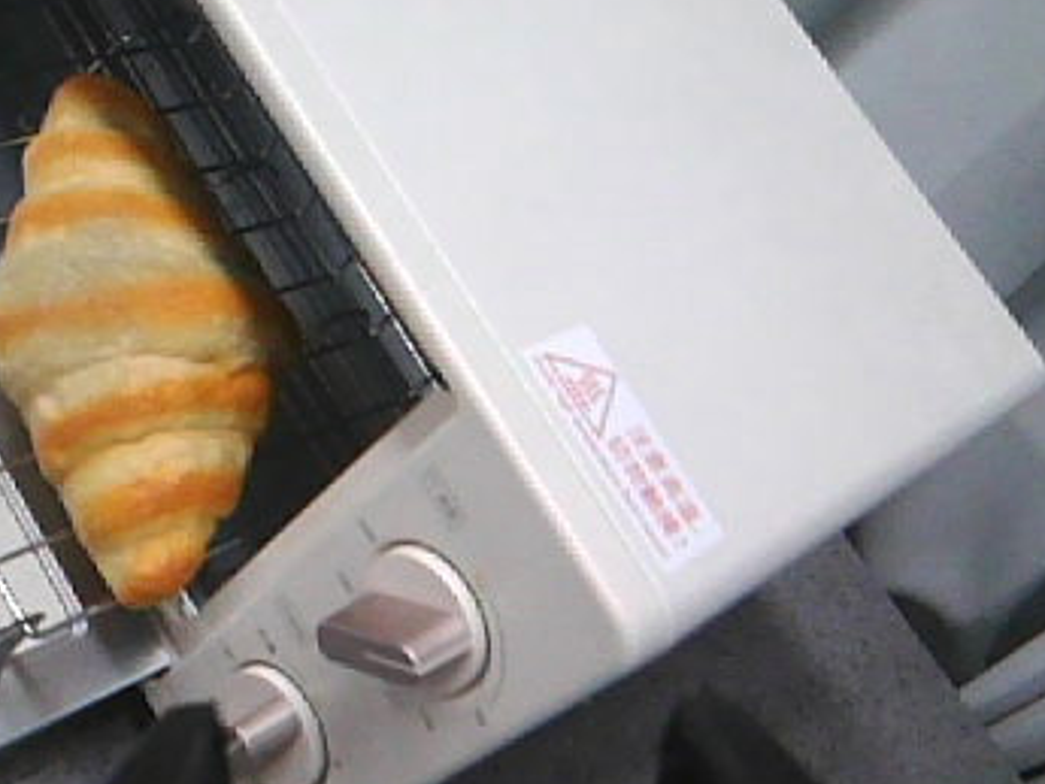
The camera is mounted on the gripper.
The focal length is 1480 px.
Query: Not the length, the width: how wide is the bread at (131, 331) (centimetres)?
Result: 6.7 centimetres.
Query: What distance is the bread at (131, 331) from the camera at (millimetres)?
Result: 369 millimetres.
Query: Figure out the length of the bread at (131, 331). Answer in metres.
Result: 0.118 metres.
